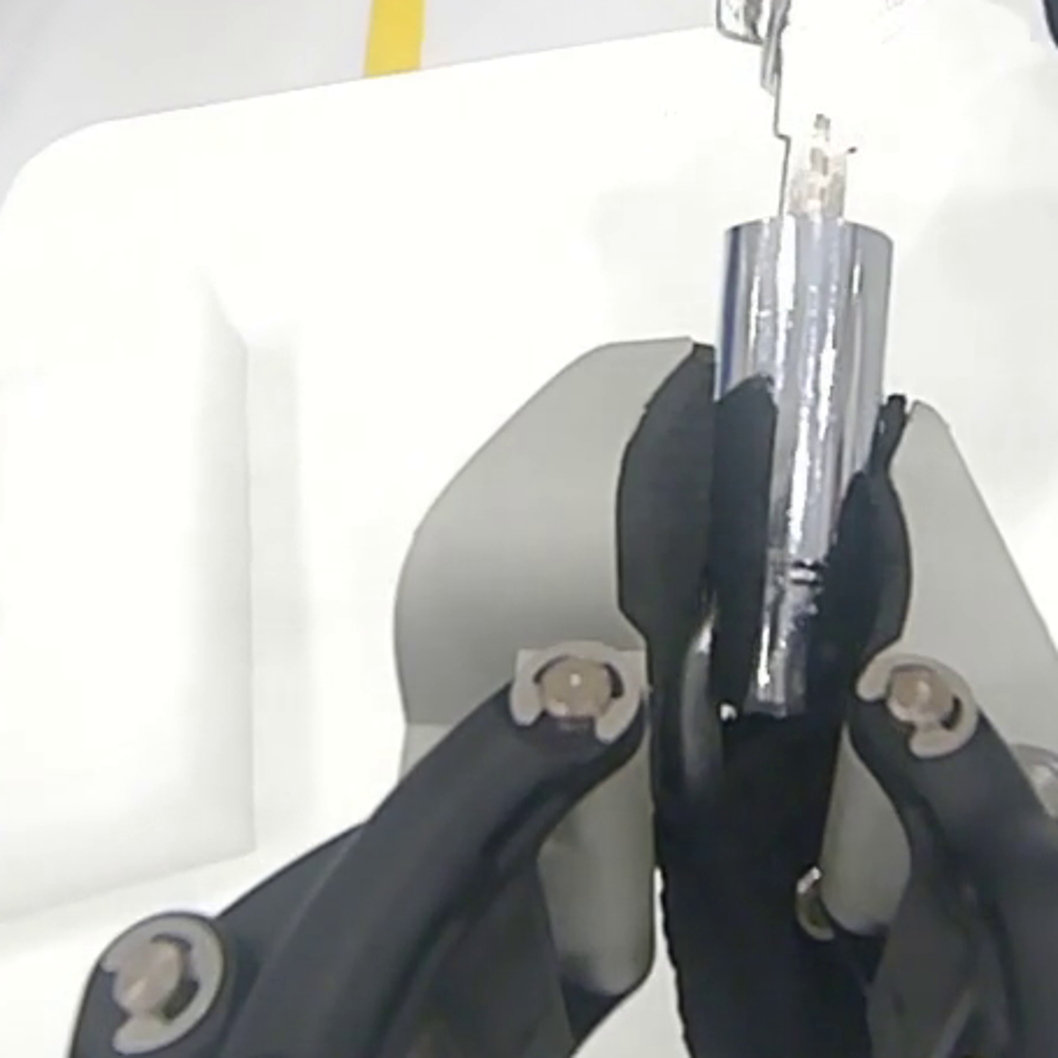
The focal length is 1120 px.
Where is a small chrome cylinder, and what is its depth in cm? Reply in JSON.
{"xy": [808, 282], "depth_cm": 11.6}
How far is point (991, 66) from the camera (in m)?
0.620
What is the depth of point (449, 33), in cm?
194.3
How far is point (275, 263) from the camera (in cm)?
56.1
